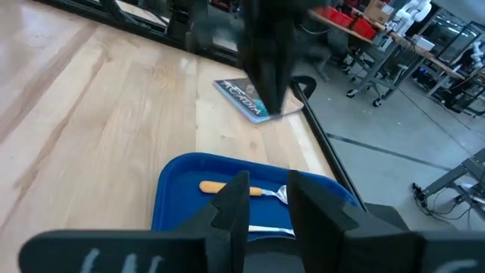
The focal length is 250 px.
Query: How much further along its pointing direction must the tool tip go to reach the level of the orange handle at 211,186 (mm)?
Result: Depth-wise, along the approach, the orange handle at 211,186 lies in front of the fingers by 214 mm.
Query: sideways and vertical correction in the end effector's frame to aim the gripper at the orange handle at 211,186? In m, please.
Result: The in-plane displacement from the gripper axis to the orange handle at 211,186 amounts to 0.058 m left and 0.137 m down.
